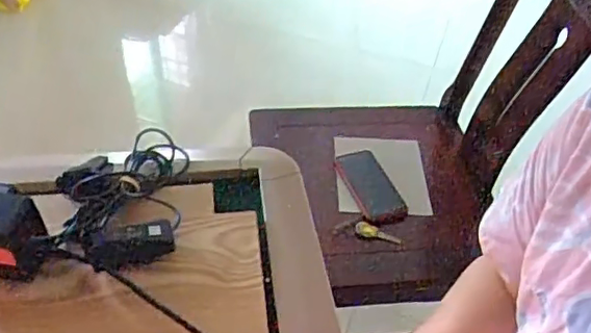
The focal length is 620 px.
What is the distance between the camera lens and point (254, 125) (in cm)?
120.7

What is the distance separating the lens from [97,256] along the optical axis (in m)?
0.55

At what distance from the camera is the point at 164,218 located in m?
0.58

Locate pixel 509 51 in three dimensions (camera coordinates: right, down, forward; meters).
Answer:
(0.416, -0.224, 1.203)

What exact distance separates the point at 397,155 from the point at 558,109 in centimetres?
31.8

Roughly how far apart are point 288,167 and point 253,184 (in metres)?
0.05

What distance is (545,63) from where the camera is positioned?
3.271 ft

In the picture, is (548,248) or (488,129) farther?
(488,129)

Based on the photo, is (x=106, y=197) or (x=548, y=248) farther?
(x=106, y=197)

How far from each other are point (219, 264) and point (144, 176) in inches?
5.24

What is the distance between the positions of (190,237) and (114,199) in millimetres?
79

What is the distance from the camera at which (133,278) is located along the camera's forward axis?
0.54 metres

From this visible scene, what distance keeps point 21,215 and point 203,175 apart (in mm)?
187

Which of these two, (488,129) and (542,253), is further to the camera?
(488,129)

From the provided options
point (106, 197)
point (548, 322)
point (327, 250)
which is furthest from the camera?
point (327, 250)

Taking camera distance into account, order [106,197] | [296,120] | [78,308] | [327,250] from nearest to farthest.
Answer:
1. [78,308]
2. [106,197]
3. [327,250]
4. [296,120]

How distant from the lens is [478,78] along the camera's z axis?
121.4cm

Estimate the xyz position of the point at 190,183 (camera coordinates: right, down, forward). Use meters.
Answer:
(-0.110, 0.018, 0.650)

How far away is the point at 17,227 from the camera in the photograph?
21.13 inches

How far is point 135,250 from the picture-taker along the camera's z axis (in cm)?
55.5

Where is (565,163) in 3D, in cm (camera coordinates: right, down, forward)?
(14.6, -0.1, 33.4)

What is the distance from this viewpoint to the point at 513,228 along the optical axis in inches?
15.17

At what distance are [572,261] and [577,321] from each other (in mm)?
30
